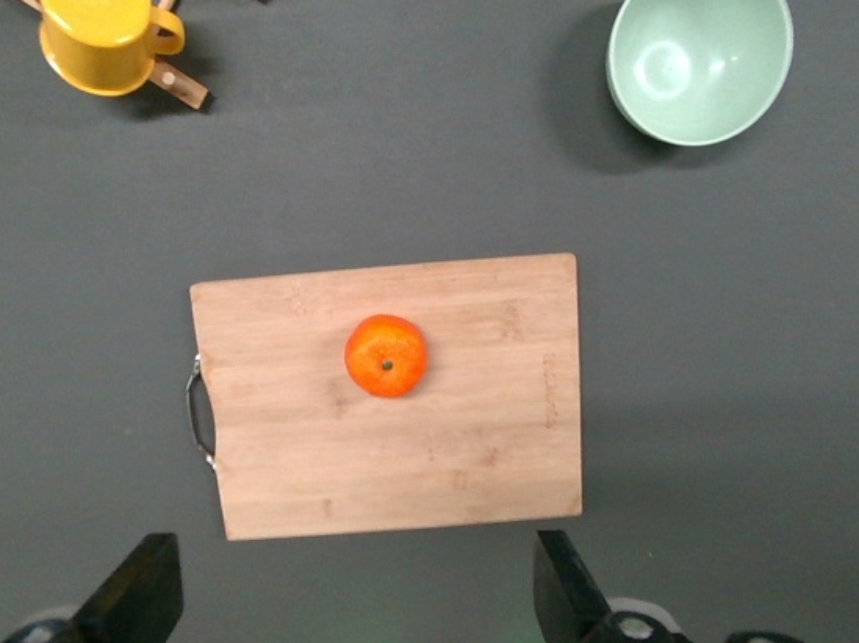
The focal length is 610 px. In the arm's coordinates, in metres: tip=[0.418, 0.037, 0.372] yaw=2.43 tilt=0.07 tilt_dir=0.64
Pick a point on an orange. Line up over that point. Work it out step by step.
Orange: at (387, 349)
Where the gripper would land: (390, 358)
Offset right in the picture ≈ -0.003 m
Offset up in the picture ≈ 0.007 m
Picture right, in the arm's axes = (cos(yaw), sin(yaw)) = (cos(2.43), sin(2.43)) = (-0.757, 0.653)
Picture up, in the arm's axes = (-sin(yaw), cos(yaw)) = (-0.653, -0.757)
Move = offset right * picture right + offset up * picture up = -0.003 * (-0.757, 0.653) + 0.007 * (-0.653, -0.757) = (-0.002, -0.007) m
Target = tip + move = (0.418, 0.037) + (-0.002, -0.007) = (0.416, 0.030) m
Distance to move = sqrt((-0.002)^2 + (-0.007)^2) = 0.007 m
Lined up before the move (within 0.02 m)? 0.007 < 0.02, so yes
